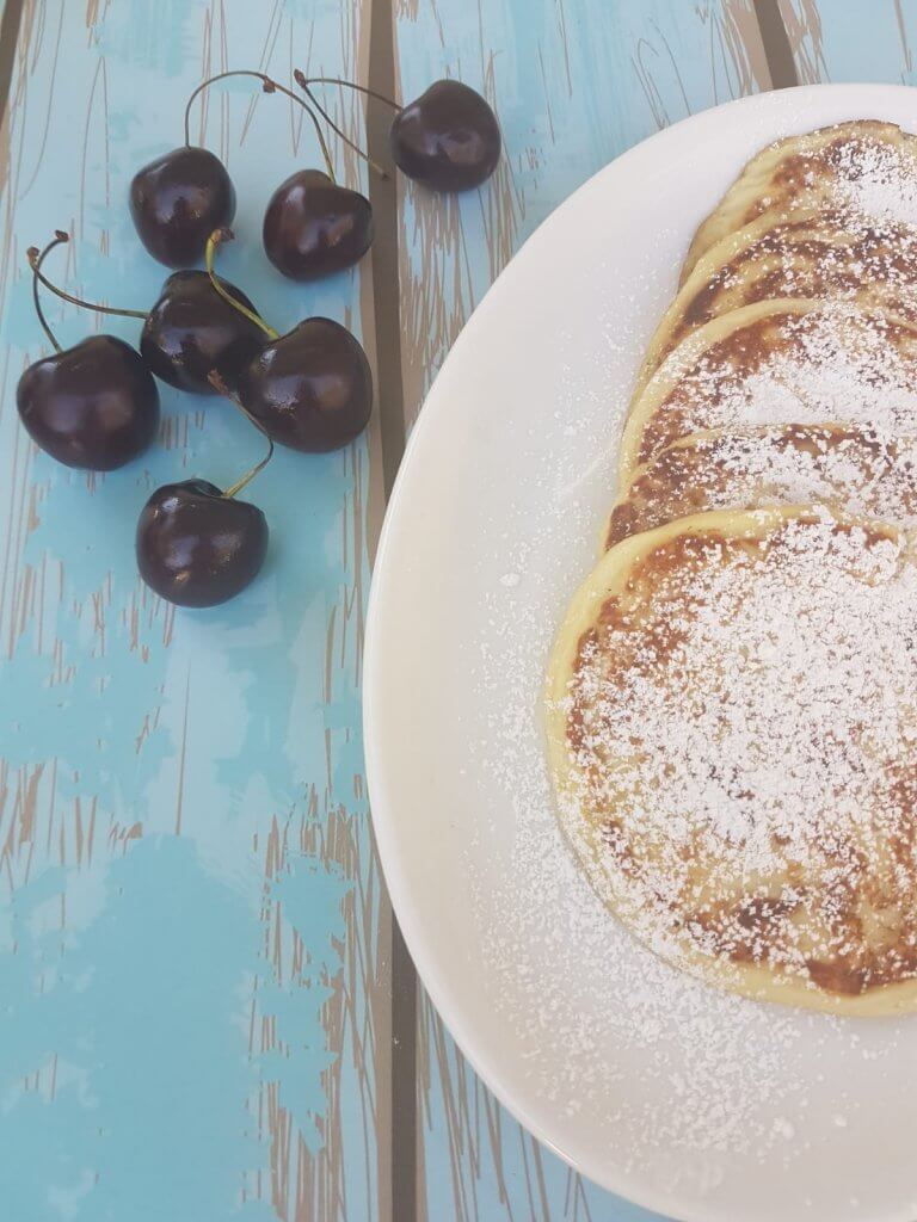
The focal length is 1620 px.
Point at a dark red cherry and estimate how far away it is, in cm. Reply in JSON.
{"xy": [91, 403], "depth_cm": 29.4}
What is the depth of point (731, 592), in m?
0.26
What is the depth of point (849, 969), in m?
0.26
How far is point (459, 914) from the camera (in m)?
0.27
